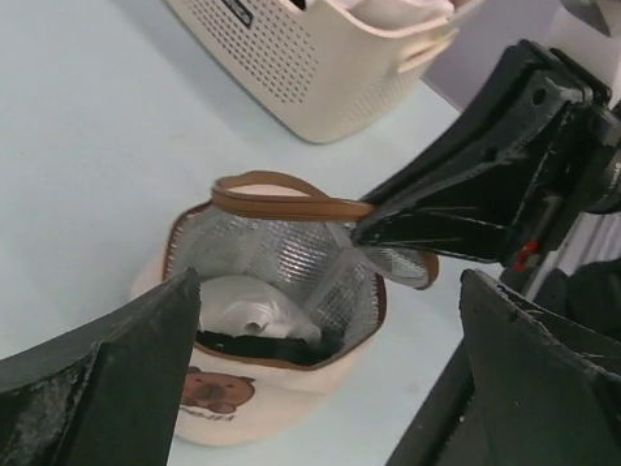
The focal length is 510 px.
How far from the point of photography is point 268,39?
1.826 feet

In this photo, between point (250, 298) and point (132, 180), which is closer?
point (250, 298)

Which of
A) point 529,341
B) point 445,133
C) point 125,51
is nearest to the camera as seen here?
point 529,341

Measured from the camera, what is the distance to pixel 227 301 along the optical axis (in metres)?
0.358

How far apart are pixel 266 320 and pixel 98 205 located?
10.00 inches

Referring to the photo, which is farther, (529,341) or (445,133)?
(445,133)

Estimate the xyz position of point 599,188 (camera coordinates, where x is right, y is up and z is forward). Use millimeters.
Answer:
(144, 22, 245)

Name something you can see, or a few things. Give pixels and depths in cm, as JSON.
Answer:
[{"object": "bra", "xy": [245, 314], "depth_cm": 35.5}, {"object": "brown printed motif", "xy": [215, 392], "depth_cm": 36.2}, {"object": "lid", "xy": [303, 205], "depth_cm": 25.7}]

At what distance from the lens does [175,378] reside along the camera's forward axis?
12.9 cm

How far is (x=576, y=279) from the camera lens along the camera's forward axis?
1.724 feet

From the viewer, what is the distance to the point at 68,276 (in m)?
0.472

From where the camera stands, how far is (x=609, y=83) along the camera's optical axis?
0.222 metres

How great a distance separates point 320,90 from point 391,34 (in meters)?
0.106

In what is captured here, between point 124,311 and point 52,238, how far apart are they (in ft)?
1.382

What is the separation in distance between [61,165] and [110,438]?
49.0cm

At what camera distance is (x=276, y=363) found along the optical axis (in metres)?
0.333

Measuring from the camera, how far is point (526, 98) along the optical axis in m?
0.231

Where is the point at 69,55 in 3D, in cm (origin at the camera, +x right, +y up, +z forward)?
(-27.6, 20.4, 58.9)
